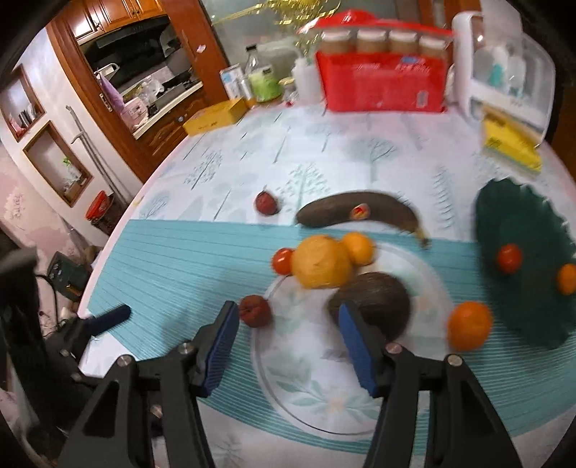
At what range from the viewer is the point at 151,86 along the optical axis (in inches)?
40.55

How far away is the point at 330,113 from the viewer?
415mm

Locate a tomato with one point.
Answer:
[508,257]

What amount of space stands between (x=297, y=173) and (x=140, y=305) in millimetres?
311

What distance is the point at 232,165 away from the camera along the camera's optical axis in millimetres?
385

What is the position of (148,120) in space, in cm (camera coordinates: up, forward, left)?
(81.8, 102.4, 90.0)

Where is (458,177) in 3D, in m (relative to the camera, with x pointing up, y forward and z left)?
(0.105, 0.242, -0.252)

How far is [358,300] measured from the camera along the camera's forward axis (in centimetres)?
15.4

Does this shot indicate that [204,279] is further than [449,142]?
No

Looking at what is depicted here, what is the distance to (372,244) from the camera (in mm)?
203

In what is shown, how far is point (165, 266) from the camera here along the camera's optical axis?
0.29 m

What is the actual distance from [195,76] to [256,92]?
5.489ft

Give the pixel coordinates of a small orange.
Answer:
(568, 279)

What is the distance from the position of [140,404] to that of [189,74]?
2.23m

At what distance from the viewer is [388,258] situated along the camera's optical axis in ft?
0.70

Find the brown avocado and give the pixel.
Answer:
(374,302)

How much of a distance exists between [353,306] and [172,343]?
222 mm

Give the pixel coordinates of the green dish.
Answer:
[522, 223]

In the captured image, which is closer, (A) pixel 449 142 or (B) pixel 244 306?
(B) pixel 244 306

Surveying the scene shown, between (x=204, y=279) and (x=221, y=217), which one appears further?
(x=221, y=217)

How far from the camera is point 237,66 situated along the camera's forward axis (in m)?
0.49
